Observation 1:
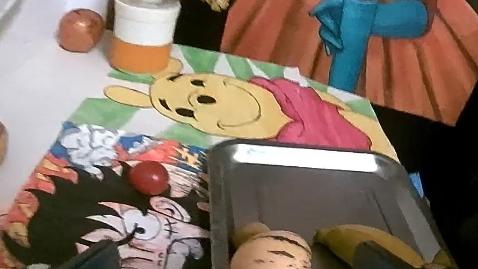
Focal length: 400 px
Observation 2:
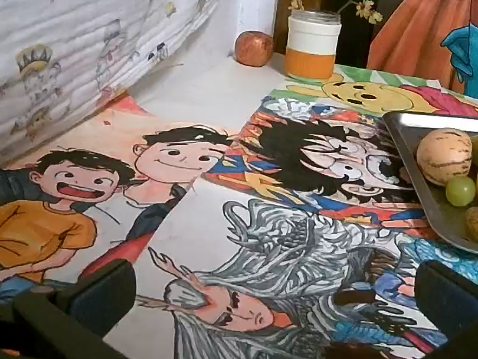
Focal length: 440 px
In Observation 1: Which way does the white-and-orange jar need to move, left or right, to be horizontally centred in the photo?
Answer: right
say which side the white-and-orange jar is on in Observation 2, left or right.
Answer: right
